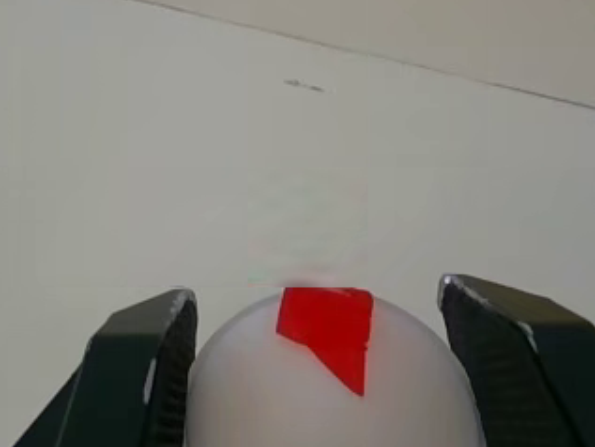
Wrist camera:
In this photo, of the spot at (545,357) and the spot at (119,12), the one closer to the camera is the spot at (545,357).
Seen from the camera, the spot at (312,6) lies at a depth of 23.7 cm.
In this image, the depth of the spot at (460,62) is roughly 22.0 cm.
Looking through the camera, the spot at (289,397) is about 7.9 cm away.
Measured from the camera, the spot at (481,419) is 8.5 cm away.
